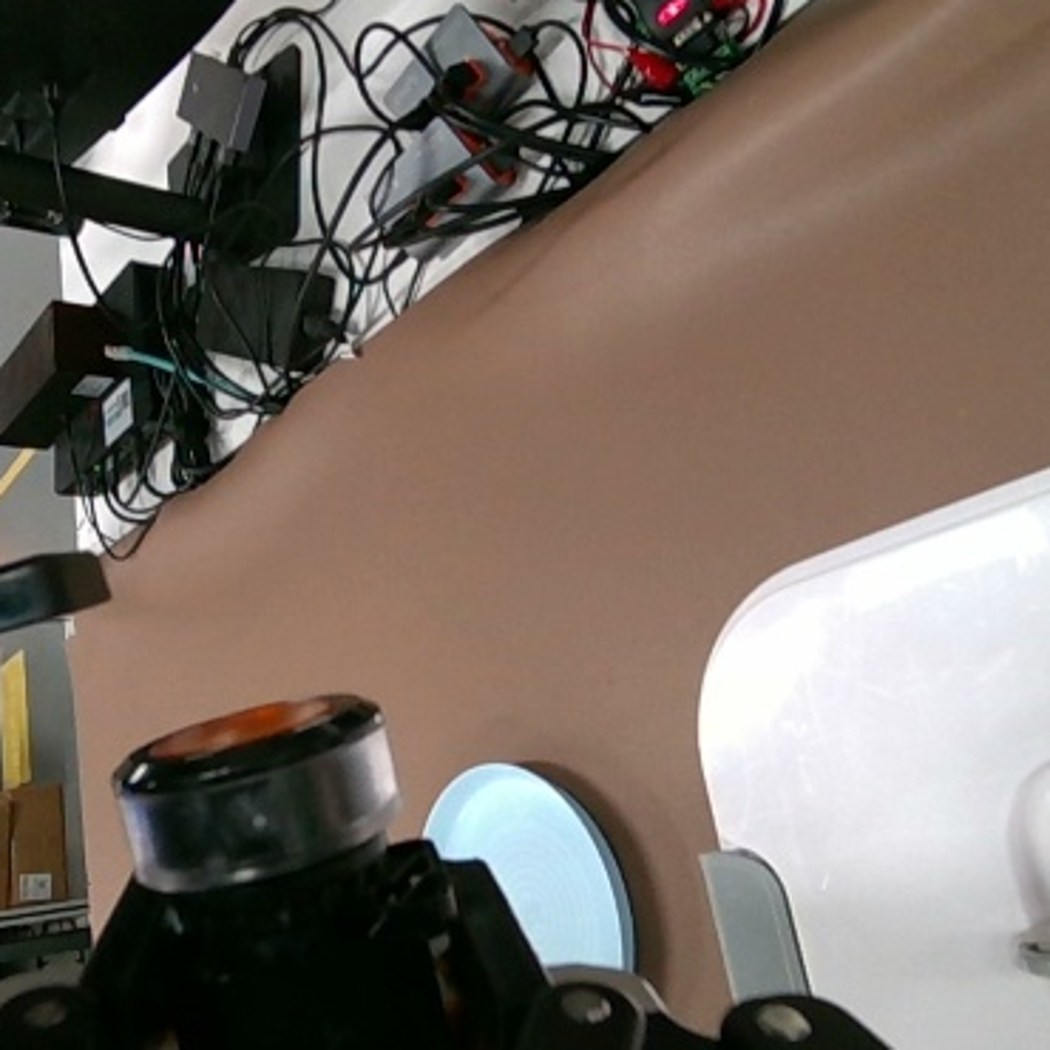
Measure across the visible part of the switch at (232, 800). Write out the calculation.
True size ≈ 3.4 cm
Endpoints: (125, 826), (393, 762)
Size in pixels = sqrt((393 - 125)^2 + (826 - 762)^2) = 276 px
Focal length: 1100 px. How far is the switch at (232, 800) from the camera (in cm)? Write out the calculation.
Distance = focal length * true size / size in pixels = 1100 * 3.4 / 276 = 13.6 cm
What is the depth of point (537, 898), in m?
0.647
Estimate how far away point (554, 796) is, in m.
0.632
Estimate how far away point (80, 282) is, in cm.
133.8
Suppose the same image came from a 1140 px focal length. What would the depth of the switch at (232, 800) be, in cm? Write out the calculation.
Distance = focal length * true size / size in pixels = 1140 * 3.4 / 276 = 14.0 cm
